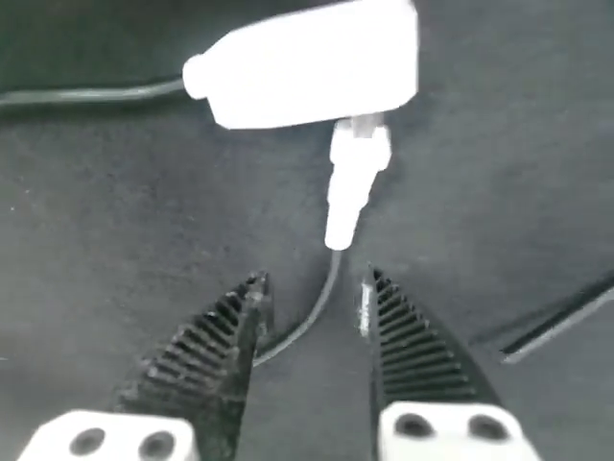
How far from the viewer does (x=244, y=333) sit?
0.110 metres

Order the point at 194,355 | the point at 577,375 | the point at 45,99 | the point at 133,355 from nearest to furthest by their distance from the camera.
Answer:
the point at 194,355 → the point at 45,99 → the point at 577,375 → the point at 133,355

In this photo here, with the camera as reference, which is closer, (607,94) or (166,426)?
(166,426)

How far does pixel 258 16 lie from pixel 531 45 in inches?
3.01

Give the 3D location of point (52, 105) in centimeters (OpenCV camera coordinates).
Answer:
(-8.4, -4.1, 14.8)

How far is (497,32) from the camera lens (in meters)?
0.119

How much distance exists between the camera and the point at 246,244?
16.3 centimetres

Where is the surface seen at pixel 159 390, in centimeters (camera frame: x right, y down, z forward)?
(-2.8, 3.3, 8.6)

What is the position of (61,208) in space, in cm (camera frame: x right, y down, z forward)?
(-9.2, -0.6, 16.8)

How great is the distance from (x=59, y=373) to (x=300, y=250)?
0.145m

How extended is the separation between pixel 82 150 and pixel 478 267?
0.146m

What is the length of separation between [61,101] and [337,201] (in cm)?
9.8

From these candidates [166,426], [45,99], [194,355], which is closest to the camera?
[166,426]

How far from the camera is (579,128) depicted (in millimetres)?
128

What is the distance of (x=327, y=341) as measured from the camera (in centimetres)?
18.1

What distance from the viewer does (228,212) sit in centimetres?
15.8

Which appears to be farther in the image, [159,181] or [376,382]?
[159,181]

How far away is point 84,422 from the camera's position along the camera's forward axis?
75 mm

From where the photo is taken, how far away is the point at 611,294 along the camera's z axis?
15.2cm

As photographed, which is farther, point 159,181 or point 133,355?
point 133,355

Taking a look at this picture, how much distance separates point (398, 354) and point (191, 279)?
4.05 inches

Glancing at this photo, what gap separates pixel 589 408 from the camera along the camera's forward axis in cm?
17.9

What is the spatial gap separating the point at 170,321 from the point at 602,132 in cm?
17.1
